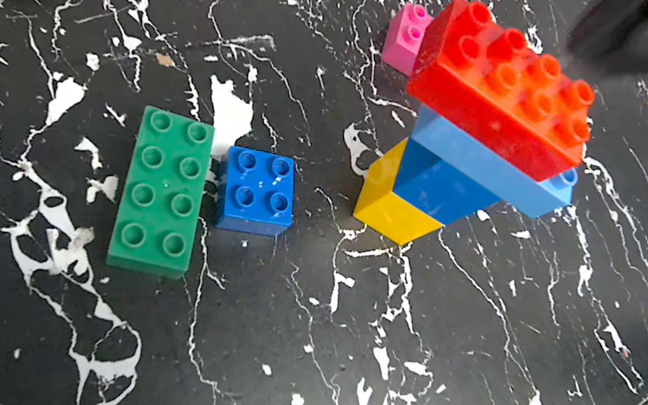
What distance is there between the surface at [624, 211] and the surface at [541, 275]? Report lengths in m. 0.101 metres
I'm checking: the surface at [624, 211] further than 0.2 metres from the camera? yes
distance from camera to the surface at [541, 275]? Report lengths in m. 0.315 metres
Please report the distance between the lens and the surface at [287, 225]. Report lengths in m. 0.233 metres
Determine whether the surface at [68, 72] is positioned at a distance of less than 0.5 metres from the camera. yes
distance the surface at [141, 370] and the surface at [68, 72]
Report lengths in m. 0.127 metres
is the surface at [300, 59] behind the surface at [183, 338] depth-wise yes
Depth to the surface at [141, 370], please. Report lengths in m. 0.206 metres
